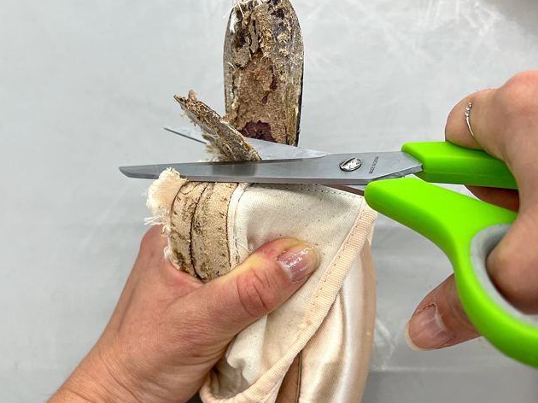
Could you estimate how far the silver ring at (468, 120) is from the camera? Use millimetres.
240 millimetres
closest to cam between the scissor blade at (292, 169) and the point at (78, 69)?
the scissor blade at (292, 169)
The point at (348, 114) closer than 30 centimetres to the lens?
no
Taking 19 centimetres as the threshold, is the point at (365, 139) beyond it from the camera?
yes
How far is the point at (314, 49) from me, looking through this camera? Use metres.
0.421 metres
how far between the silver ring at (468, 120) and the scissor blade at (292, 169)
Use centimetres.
7.3 centimetres
